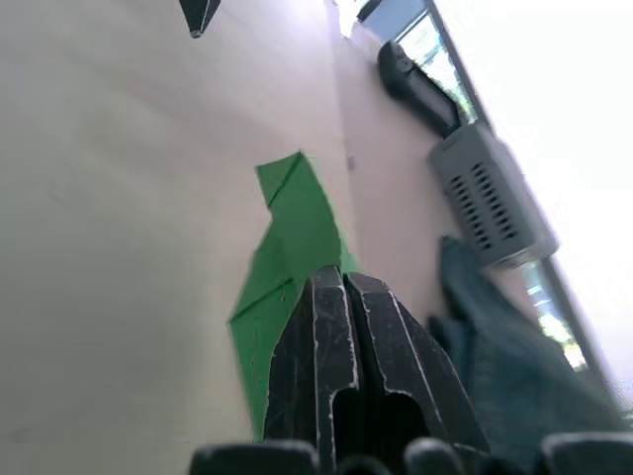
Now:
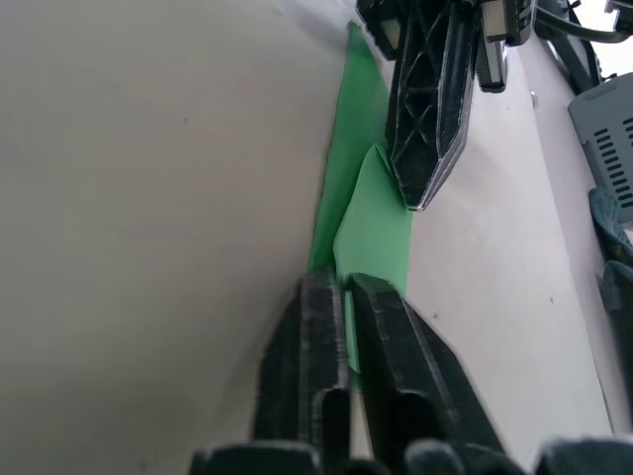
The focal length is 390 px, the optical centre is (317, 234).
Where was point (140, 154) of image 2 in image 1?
out of view
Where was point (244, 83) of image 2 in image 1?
out of view
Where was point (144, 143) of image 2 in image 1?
out of view
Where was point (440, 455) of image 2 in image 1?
on the gripper
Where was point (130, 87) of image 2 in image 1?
out of view
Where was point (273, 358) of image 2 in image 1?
on the gripper
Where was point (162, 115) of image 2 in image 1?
out of view
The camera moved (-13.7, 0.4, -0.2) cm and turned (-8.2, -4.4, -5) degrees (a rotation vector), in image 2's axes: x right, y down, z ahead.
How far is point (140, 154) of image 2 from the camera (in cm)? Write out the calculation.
Match in image 1: out of view, so can't triangulate
Depth ≈ 8.8 cm
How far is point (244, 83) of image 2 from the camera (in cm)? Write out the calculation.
Match in image 1: out of view, so can't triangulate
Depth ≈ 11.5 cm
